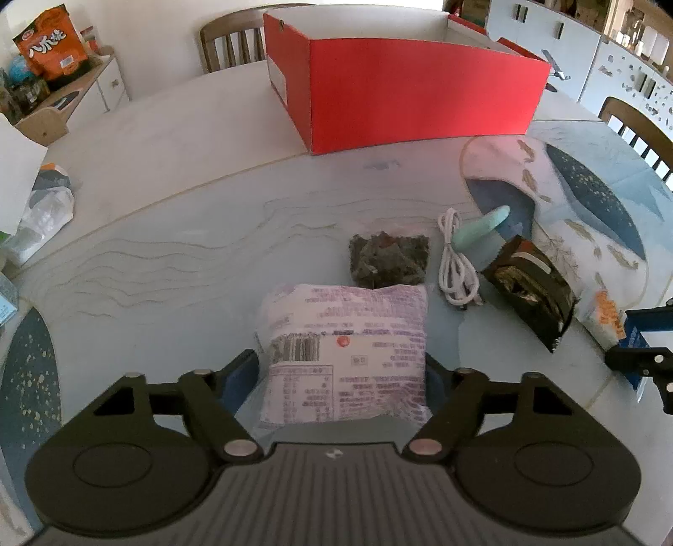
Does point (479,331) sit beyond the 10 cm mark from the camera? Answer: Yes
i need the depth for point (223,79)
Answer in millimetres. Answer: 382 mm from the camera.
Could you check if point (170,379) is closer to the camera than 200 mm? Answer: Yes
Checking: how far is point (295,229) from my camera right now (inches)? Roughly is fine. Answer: Around 9 in.
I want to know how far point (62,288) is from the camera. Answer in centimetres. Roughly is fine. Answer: It's roughly 19 cm from the lens.
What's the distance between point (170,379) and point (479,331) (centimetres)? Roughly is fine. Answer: It's about 18 cm.
